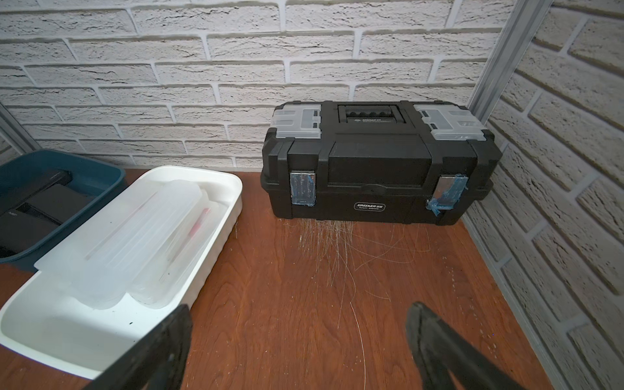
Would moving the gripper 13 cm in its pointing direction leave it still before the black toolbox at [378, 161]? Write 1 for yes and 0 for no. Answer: 1
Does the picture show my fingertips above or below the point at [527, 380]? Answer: above
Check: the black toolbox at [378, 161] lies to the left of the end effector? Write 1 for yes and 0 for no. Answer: 0
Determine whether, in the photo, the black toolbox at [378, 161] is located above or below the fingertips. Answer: above
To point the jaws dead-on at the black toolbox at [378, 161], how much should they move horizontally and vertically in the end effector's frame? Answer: right: 12.4 cm and down: 3.1 cm
